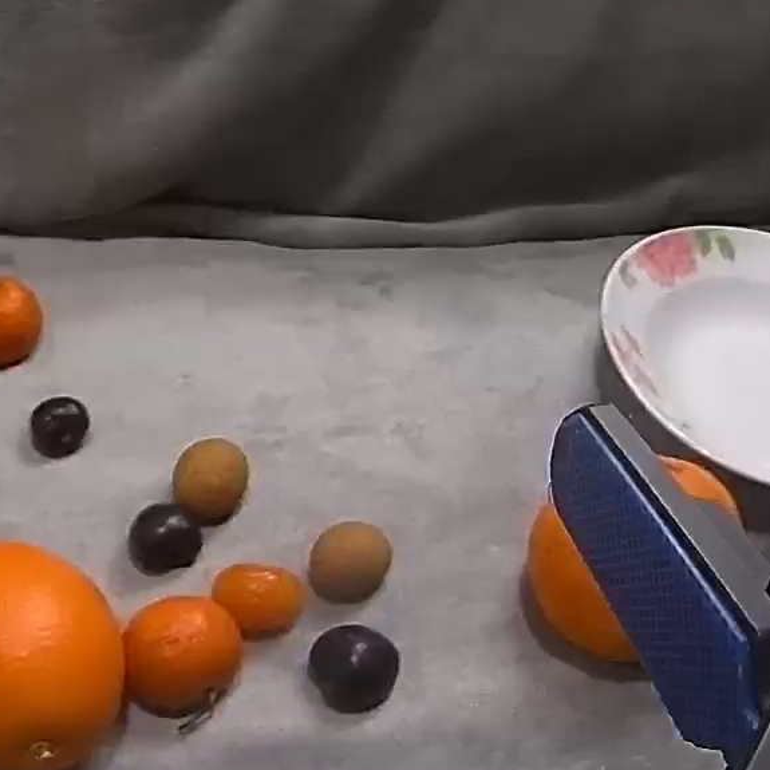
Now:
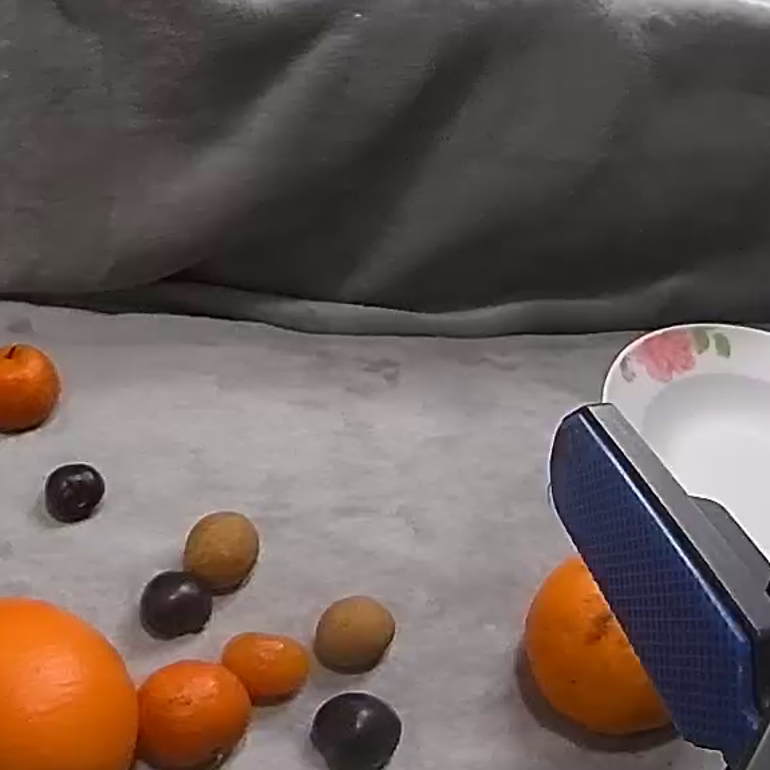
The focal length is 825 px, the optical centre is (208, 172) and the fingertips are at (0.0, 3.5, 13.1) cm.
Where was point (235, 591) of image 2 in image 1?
[225, 520]
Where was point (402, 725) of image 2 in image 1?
[401, 656]
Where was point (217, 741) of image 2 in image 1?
[209, 679]
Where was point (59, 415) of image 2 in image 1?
[43, 348]
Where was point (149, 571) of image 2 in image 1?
[137, 503]
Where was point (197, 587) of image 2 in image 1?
[186, 518]
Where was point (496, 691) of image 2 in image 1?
[501, 617]
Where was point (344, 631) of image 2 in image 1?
[338, 559]
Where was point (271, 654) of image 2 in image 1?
[262, 586]
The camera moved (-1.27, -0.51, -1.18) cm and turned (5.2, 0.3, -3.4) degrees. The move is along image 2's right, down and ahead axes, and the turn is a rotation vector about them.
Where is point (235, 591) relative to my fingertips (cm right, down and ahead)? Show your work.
In image 1: (225, 520)
Lens distortion: large, but it mostly cancels out here
Without the rotation = (225, 520) rotated by (-5.2, -0.3, 3.4) degrees = (197, 612)
Parallax in x = 197 - 235 = -38 px
Pixels from centre = 197 - 208 = -11 px
Depth = (focal length × move right - pixels from centre × move ahead) / parallax = (825 × (-1.27) - (-11) × (-1.18)) / (-38) = (-1047.75 - 12.98) / (-38) = -1060.73 / (-38) = 27.9 cm
Right of the camera ≈ 1.0 cm
Down from the camera ≈ 15.6 cm
Offset = (right, down, depth) - fingertips = (1.0, 15.6, 27.9) - (0.0, 3.5, 13.1) = (1.0, 12.1, 14.8) cm
Would the fingertips close on that exact spot? no
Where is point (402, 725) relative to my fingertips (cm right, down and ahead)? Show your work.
In image 1: (401, 656)
Lens distortion: too large to triangulate
Depth ≈ 21.3 cm
Right of the camera ≈ 6.2 cm
Down from the camera ≈ 17.5 cm
Offset = (right, down, depth) - fingertips = (6.2, 17.5, 21.3) - (0.0, 3.5, 13.1) = (6.2, 14.0, 8.2) cm
Would the fingertips close on that exact spot? no
